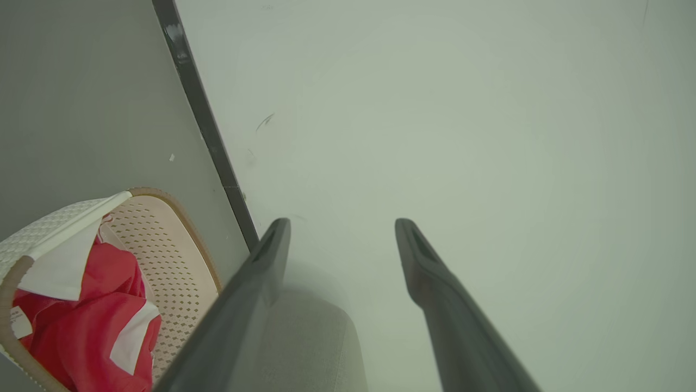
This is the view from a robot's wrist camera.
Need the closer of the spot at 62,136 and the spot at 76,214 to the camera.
spot at 76,214

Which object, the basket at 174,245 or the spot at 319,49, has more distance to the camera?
spot at 319,49

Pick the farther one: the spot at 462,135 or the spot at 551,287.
spot at 551,287

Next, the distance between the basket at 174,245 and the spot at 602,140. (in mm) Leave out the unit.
762

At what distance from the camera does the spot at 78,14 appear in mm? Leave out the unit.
356

